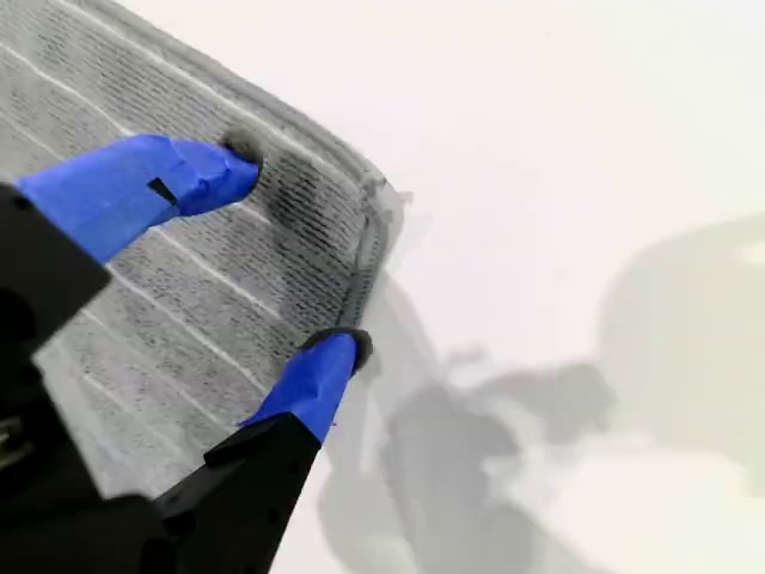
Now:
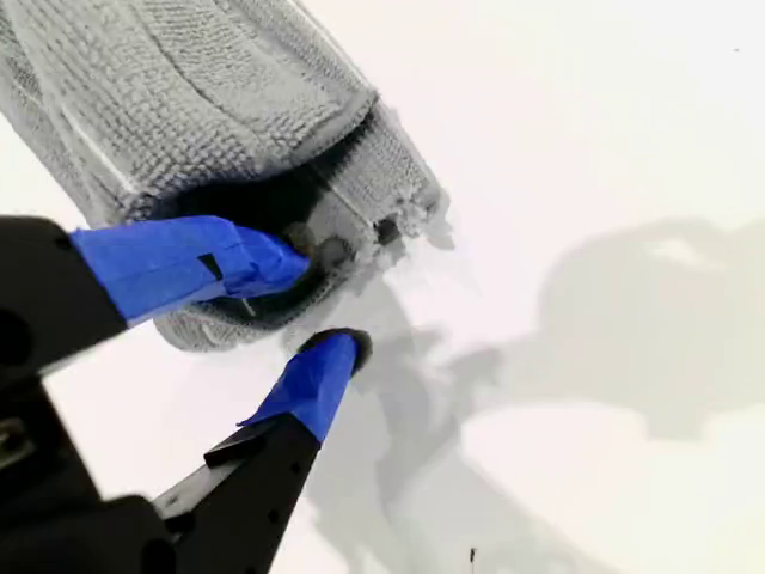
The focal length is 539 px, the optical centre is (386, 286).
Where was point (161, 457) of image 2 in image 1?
out of view
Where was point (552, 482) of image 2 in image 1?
out of view
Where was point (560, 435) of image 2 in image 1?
out of view
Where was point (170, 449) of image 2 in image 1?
out of view
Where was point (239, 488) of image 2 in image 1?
on the gripper
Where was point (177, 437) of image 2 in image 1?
out of view
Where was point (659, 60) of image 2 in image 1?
out of view
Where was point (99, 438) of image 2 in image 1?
out of view
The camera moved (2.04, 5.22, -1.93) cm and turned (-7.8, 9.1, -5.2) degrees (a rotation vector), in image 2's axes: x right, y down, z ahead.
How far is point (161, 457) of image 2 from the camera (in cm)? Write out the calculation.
In image 1: out of view, so can't triangulate
Estimated depth: about 19.9 cm
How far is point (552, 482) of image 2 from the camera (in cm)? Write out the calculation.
In image 1: out of view, so can't triangulate
Estimated depth: about 15.6 cm
